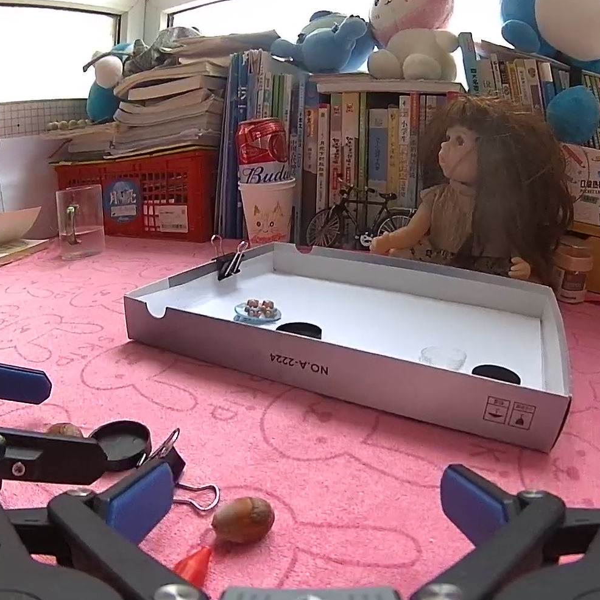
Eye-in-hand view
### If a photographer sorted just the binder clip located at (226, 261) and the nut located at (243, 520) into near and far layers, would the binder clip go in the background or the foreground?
the background

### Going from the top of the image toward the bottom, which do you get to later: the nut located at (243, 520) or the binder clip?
the nut

